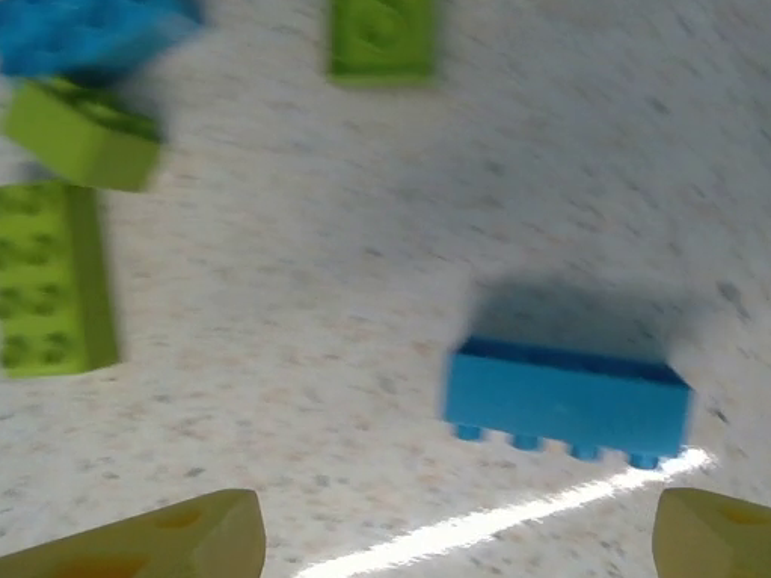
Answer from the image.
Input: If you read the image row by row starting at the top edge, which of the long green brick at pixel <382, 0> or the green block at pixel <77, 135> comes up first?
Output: the long green brick
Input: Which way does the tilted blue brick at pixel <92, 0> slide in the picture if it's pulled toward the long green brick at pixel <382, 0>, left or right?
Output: right
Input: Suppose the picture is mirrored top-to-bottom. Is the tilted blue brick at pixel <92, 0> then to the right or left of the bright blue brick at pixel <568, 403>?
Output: left
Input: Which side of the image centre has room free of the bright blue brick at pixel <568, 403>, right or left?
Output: left
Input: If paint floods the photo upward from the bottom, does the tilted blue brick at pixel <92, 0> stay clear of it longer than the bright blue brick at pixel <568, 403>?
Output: yes
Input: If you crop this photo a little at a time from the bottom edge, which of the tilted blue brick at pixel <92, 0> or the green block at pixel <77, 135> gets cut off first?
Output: the green block
